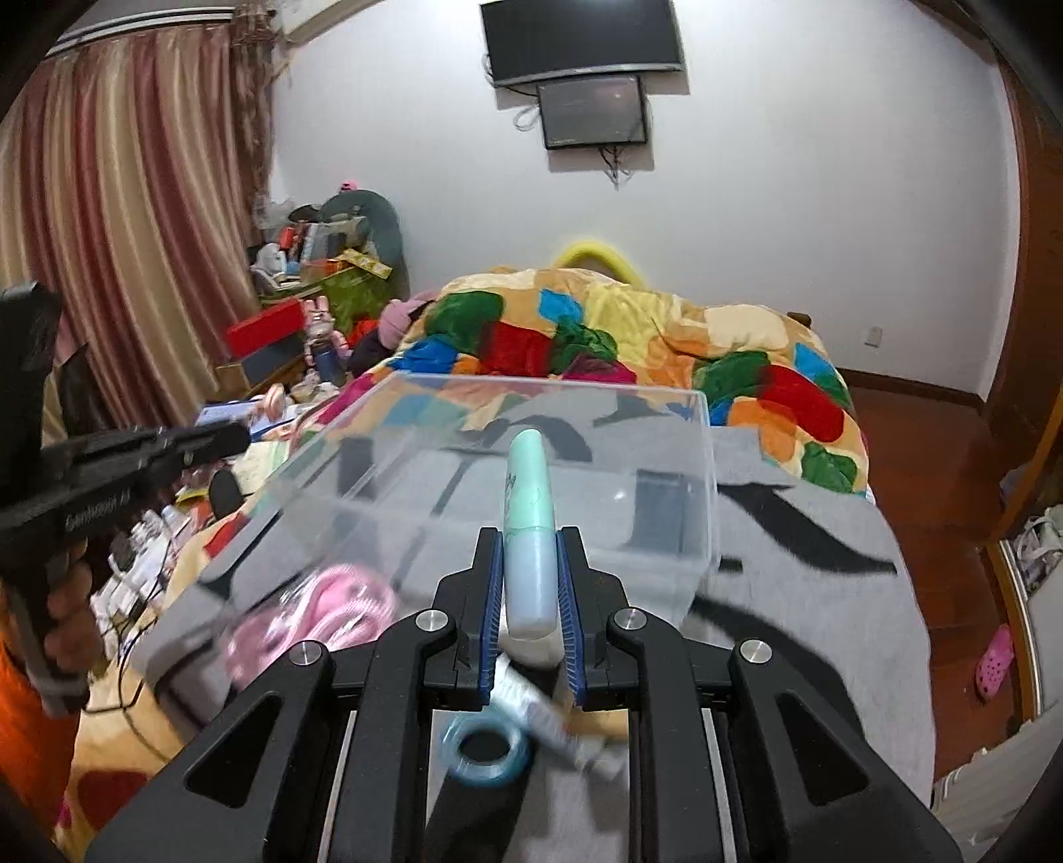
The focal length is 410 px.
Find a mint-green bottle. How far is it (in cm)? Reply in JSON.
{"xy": [527, 518], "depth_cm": 12.1}
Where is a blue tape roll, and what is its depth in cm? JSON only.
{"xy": [484, 747], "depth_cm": 15.5}
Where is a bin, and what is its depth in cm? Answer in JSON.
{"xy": [703, 465], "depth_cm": 20.9}
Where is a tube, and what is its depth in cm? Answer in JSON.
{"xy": [551, 716], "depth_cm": 15.8}
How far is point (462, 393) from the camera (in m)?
0.332
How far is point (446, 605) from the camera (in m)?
0.086
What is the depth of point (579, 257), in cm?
157.7
